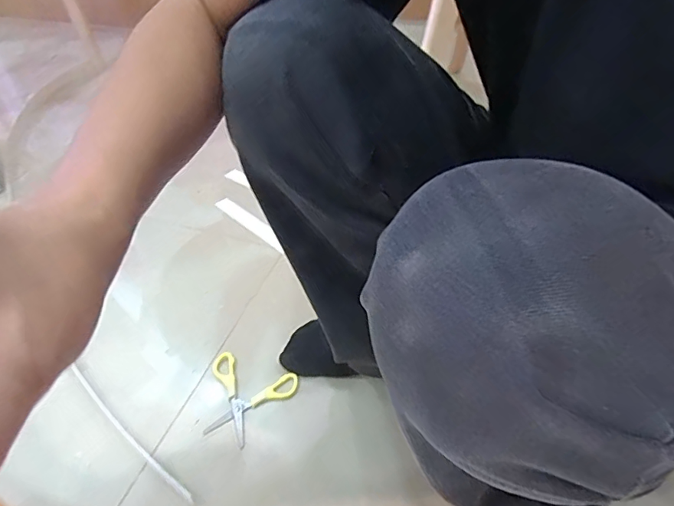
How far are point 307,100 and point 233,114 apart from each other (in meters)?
0.06

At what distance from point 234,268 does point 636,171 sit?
1.848 feet

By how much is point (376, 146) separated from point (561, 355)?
17.1cm

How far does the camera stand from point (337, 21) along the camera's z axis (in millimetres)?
262

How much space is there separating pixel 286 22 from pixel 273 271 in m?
0.48

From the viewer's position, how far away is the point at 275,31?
10.08 inches

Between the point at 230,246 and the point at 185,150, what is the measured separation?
47.0cm

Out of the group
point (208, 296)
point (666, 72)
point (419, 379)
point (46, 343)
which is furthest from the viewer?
point (208, 296)

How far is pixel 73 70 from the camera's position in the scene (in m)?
1.32

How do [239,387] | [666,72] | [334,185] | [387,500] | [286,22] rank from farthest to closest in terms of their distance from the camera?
[239,387] → [387,500] → [334,185] → [286,22] → [666,72]

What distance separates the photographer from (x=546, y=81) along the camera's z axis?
0.27 meters

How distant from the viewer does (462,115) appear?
35.1cm

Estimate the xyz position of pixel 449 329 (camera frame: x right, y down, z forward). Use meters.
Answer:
(0.035, 0.024, 0.149)

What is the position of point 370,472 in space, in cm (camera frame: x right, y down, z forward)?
(3.4, 22.9, 47.2)

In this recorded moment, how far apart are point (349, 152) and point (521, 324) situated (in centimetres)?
16.2

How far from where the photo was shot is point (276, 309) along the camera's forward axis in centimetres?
64.5

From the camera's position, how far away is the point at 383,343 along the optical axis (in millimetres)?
179

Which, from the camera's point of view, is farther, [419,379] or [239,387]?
[239,387]

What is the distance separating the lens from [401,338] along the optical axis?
6.51 inches

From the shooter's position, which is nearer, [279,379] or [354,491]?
[354,491]

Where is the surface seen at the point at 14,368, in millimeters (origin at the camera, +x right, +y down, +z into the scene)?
(-77, 27, 101)

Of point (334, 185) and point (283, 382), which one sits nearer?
point (334, 185)

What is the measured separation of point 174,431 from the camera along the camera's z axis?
0.50 metres
